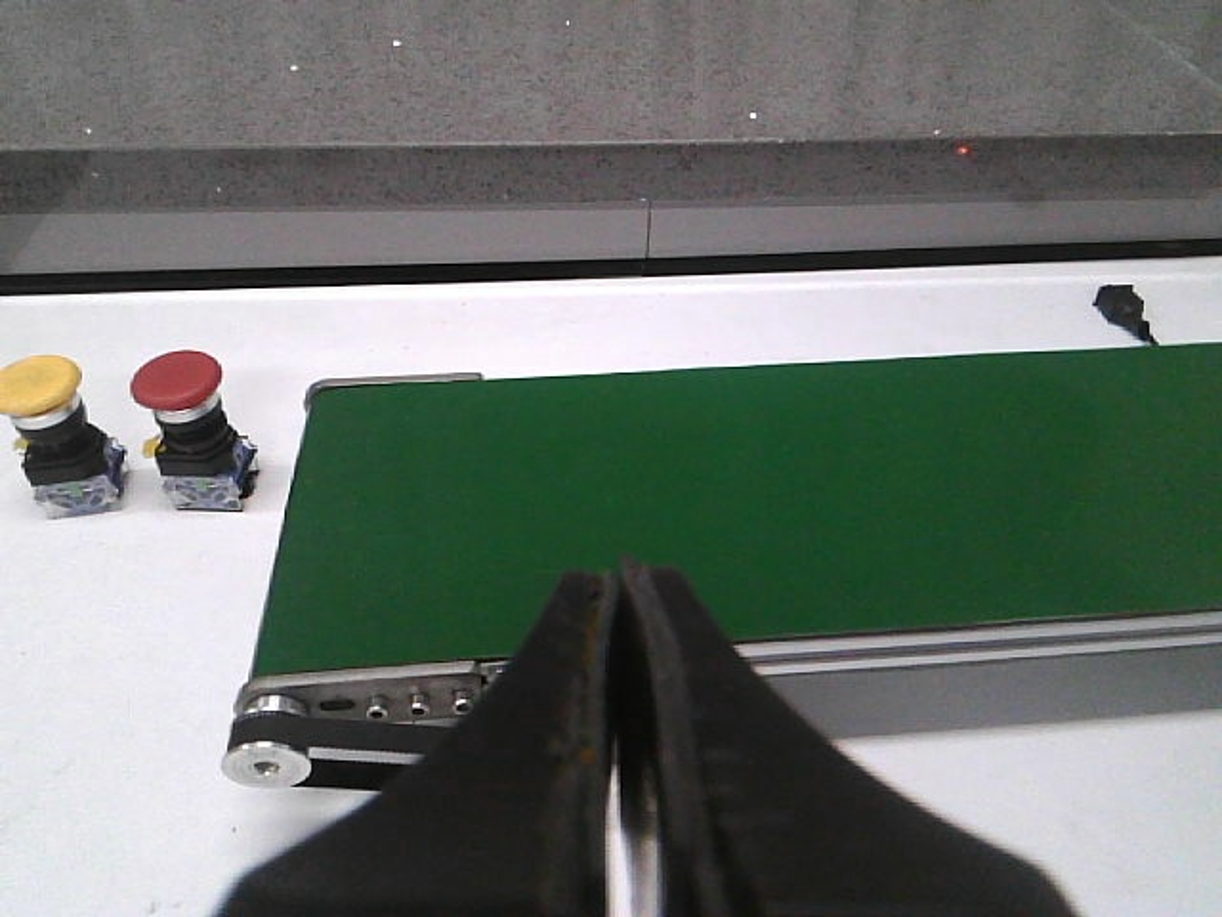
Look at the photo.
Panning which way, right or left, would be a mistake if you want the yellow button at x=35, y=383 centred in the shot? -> Right.
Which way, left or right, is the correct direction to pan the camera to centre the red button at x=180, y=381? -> Left.
